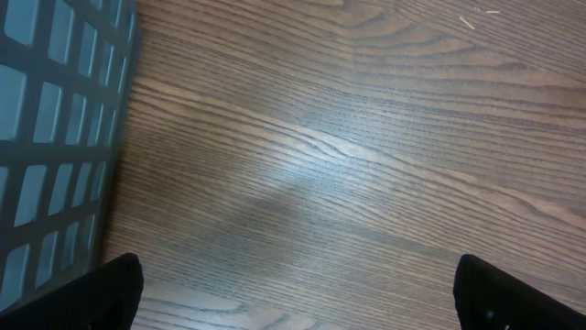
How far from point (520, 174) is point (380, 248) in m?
0.156

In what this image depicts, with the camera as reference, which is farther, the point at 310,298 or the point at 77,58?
the point at 310,298

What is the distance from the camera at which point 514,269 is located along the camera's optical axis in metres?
0.286

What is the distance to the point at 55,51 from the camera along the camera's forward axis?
14.1 centimetres

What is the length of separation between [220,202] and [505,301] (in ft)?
0.727

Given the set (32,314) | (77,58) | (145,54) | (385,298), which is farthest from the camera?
(385,298)

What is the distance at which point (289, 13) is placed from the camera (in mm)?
264

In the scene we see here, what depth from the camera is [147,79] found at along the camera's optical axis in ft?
0.831

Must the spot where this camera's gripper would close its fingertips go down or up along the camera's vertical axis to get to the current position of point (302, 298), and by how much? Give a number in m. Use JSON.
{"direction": "down", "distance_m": 0.085}

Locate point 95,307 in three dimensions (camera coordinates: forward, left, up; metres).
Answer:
(0.073, 0.049, -0.035)

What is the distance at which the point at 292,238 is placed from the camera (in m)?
0.266

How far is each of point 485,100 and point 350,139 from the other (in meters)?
0.139

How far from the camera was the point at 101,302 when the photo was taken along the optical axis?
0.075 m

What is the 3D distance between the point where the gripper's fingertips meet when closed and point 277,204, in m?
0.169

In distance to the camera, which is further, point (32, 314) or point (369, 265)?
point (369, 265)

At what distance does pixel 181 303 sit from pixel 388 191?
209mm

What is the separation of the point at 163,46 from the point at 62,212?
0.154 meters

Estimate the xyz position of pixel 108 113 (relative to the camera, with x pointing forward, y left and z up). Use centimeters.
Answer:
(21.6, 13.6, 3.9)

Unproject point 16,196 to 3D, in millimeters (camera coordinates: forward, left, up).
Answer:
(133, 126, -14)

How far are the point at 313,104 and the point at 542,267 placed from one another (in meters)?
0.275

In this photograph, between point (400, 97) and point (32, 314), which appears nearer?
point (32, 314)

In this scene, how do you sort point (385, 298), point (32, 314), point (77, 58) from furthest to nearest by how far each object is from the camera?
point (385, 298)
point (77, 58)
point (32, 314)

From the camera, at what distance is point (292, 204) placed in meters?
0.265

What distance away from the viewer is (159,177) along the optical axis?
25.5 cm

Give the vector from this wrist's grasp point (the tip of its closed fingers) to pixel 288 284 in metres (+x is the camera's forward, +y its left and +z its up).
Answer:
(0.170, 0.004, -0.072)

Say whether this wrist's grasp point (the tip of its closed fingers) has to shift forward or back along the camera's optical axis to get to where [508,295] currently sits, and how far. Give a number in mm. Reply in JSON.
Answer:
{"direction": "back", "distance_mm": 26}

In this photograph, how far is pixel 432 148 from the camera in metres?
0.277
